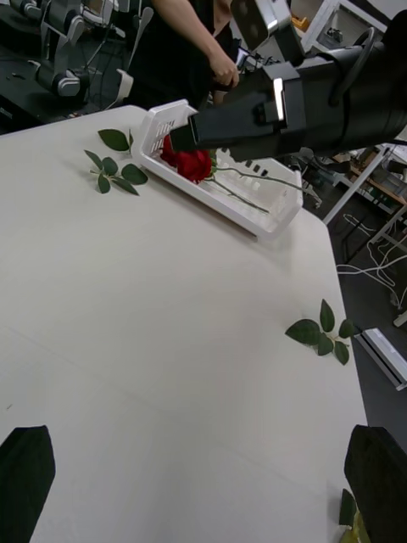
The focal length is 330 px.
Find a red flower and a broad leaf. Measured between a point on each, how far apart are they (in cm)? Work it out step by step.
Red flower: pixel (195, 166), depth ≈ 75.9 cm
Broad leaf: pixel (116, 140), depth ≈ 73.3 cm
Gap in the image plane ≈ 18.1 cm
Depth gap = 75.9 − 73.3 = 2.6 cm
Distance = √(gap in the image plane² + depth gap²) = √(18.1² + 2.6²) = 18.3 cm
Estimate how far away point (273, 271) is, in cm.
67.7
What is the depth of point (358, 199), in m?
5.128
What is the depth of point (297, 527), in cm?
32.0
